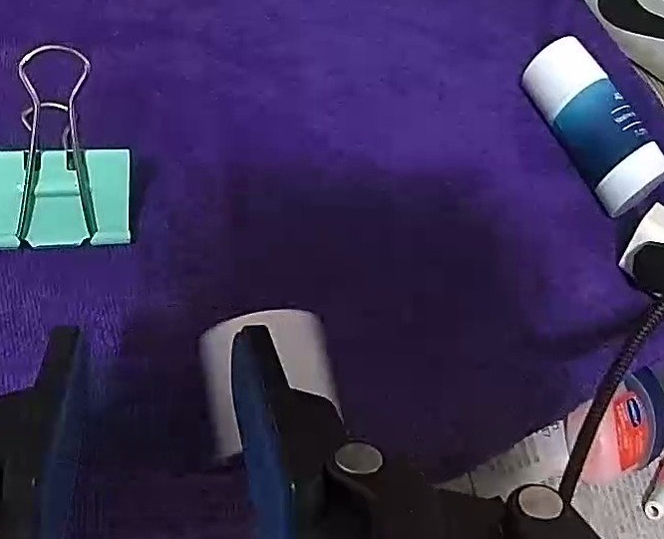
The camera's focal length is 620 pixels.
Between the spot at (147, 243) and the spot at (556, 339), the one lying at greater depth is the spot at (556, 339).
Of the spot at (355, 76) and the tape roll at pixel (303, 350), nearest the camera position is the tape roll at pixel (303, 350).
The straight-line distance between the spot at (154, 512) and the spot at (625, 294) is 197 mm.
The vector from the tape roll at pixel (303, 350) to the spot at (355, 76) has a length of 131 mm.
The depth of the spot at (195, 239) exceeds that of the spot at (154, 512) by 38 mm.
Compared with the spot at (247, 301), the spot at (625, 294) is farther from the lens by 65 mm.
